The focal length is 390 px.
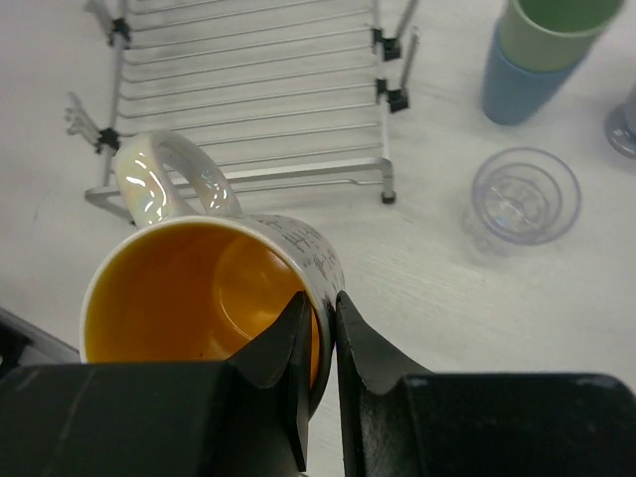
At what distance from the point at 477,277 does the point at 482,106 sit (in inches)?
7.48

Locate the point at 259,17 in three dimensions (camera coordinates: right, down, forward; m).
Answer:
(-0.086, -0.294, 0.502)

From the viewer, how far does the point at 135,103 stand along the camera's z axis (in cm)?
50.5

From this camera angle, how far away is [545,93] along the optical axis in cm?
34.5

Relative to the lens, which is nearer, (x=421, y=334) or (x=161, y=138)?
(x=161, y=138)

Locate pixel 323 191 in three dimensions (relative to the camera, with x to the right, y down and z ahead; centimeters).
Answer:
(-0.3, -5.9, 43.6)

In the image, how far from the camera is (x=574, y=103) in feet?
1.35

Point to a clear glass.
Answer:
(521, 199)

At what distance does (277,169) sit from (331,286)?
0.713ft

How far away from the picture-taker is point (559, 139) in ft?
1.33

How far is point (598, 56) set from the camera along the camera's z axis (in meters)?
0.42

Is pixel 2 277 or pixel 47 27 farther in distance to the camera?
pixel 47 27

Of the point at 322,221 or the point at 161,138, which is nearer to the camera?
the point at 161,138

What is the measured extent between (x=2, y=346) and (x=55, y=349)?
0.06 metres

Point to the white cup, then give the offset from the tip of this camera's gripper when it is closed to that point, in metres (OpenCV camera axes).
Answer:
(199, 299), offset (-0.060, 0.009, 0.040)

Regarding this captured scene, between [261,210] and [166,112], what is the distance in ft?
0.62

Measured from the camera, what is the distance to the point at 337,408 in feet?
1.25

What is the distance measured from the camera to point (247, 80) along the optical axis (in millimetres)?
480

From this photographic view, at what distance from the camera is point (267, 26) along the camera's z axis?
494 mm

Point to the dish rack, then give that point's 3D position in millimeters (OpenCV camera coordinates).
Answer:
(249, 88), at (-94, -192, 480)
